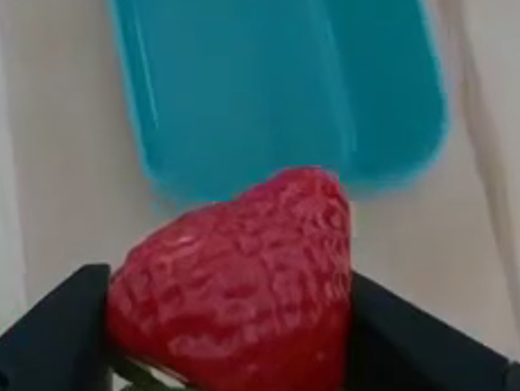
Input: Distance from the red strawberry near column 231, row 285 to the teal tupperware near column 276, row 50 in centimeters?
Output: 23.4
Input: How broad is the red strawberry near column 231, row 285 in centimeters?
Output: 2.6
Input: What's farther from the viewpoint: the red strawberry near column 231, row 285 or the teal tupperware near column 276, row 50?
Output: teal tupperware
